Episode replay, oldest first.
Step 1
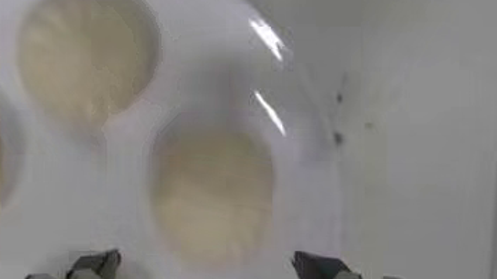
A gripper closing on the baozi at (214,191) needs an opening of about 3.3 in.
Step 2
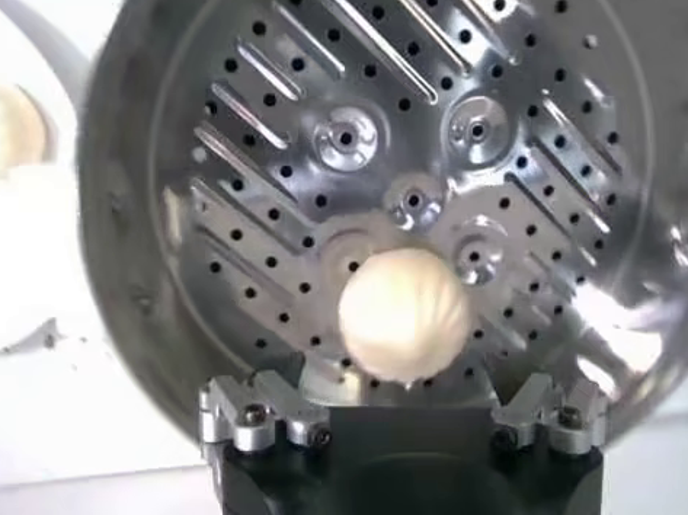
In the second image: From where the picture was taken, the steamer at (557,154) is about 10.6 in away.
